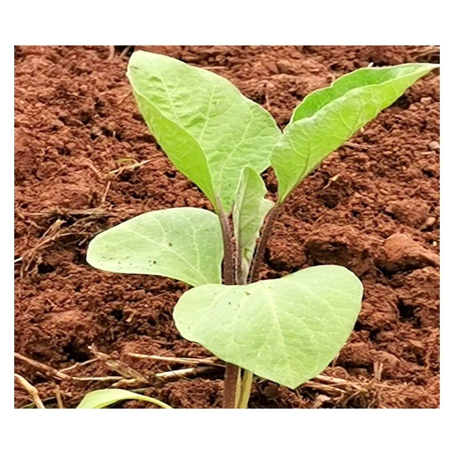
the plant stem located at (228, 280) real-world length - 3.4 in
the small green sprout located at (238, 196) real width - 5.6 in
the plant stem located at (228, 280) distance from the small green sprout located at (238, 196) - 1.5 in
